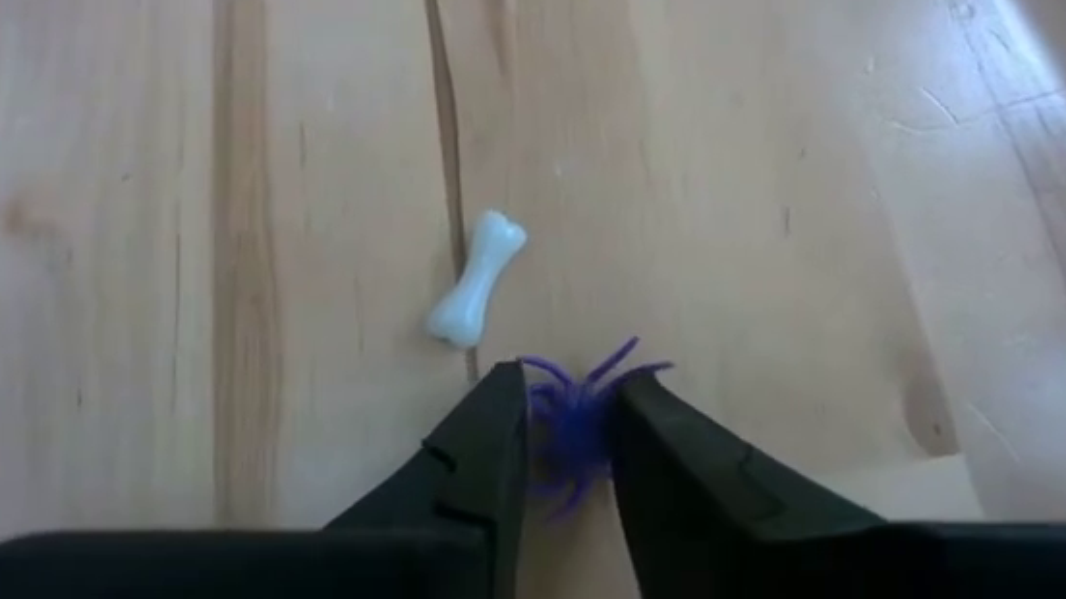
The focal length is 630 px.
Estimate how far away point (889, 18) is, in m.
0.13
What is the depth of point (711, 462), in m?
0.07
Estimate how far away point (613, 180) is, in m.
0.11
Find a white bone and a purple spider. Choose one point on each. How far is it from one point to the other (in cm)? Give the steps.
White bone: at (456, 319), depth: about 10.2 cm
Purple spider: at (568, 404), depth: about 10.1 cm
Gap in the image plane: about 2.3 cm
Depth gap = 10.2 - 10.1 = 0.1 cm
Straight-line distance = sqrt(gap in the image plane^2 + depth gap^2) = sqrt(2.3^2 + 0.1^2) = 2.3 cm
